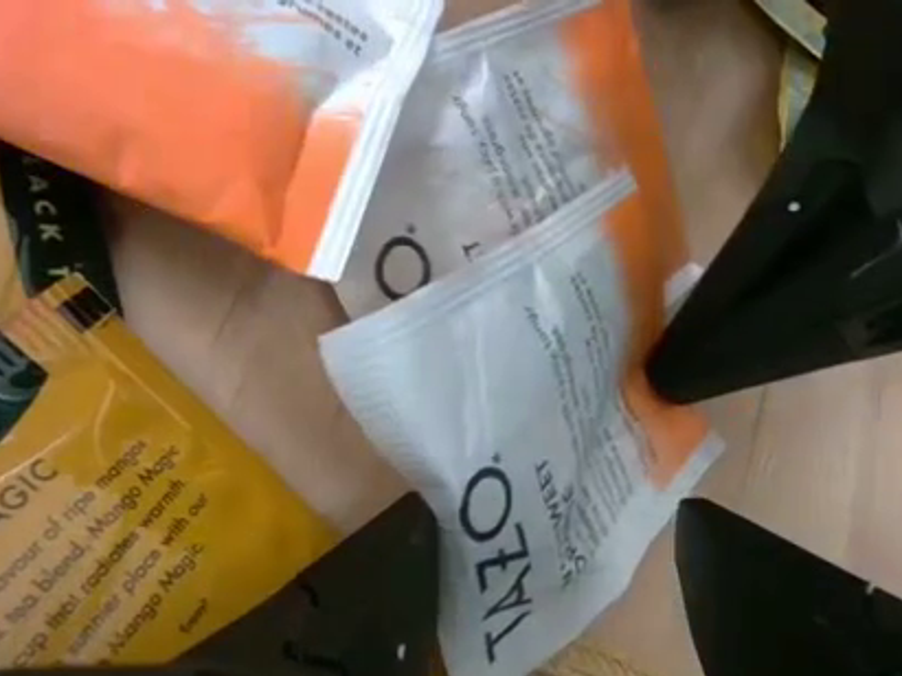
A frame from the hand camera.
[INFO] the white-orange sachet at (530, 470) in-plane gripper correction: 6 mm left; 6 mm up
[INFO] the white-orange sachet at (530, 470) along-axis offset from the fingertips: 7 mm
